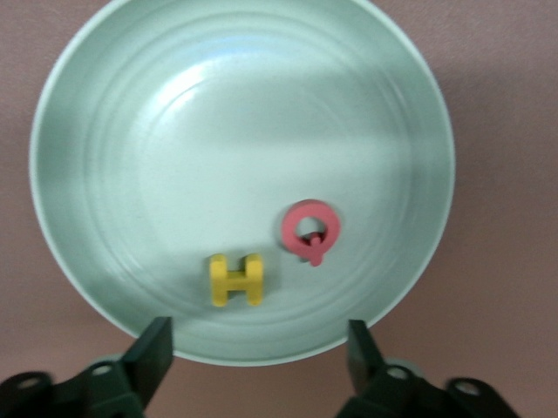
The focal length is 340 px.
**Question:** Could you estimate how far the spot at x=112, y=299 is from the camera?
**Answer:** 18.2cm.

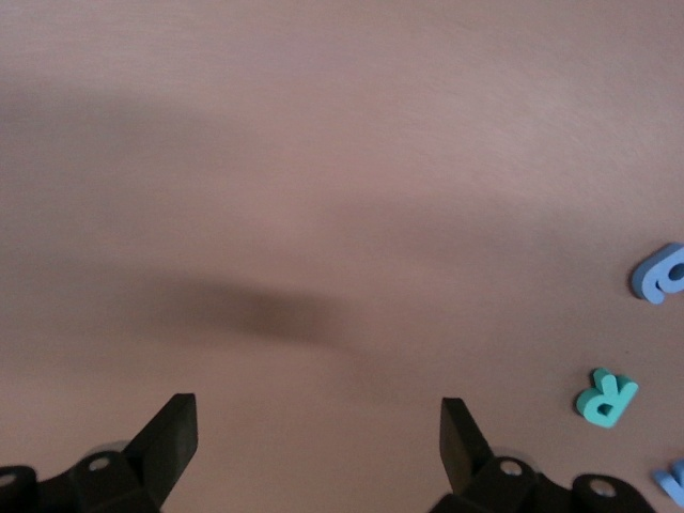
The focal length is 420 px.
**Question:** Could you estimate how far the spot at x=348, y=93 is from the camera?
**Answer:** 19.5cm.

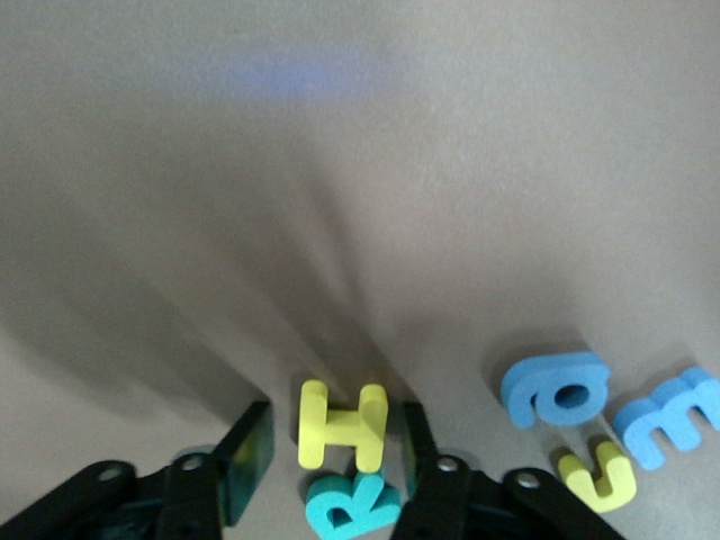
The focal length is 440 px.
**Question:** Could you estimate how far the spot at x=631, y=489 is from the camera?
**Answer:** 15.8cm.

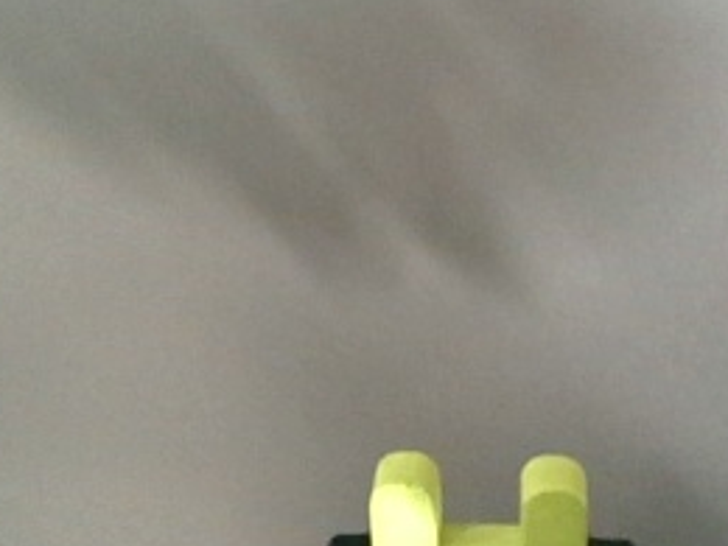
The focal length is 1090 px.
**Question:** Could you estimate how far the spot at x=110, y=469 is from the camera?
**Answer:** 27.6cm.

